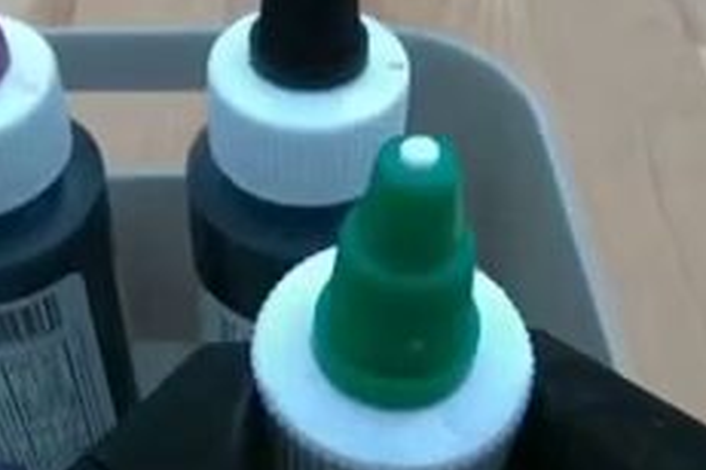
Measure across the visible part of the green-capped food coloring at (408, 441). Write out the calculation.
Real span: about 2.1 cm
Endpoints: (272, 436), (504, 445)
Span in pixels = sqrt((504 - 272)^2 + (445 - 436)^2) = 232 px
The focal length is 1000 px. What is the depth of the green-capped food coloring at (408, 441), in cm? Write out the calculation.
Distance = focal length * real span / span in pixels = 1000 * 2.1 / 232 = 9.1 cm
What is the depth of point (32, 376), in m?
0.152
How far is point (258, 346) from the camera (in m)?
0.094
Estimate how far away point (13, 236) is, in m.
0.134
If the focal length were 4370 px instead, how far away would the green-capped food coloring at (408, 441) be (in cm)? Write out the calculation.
Distance = focal length * real span / span in pixels = 4370 * 2.1 / 232 = 39.6 cm
